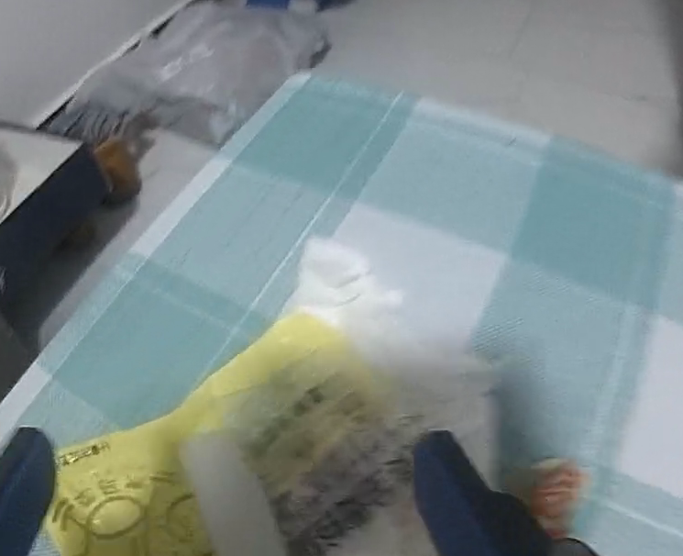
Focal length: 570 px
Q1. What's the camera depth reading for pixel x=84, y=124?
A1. 85.5 cm

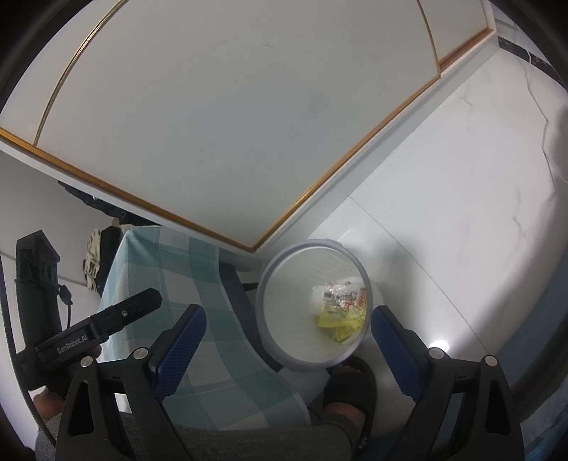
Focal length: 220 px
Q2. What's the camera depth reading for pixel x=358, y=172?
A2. 51.5 cm

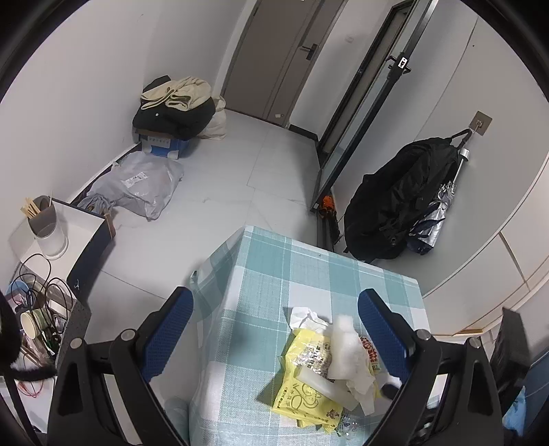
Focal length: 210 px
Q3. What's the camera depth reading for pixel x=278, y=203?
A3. 118.8 cm

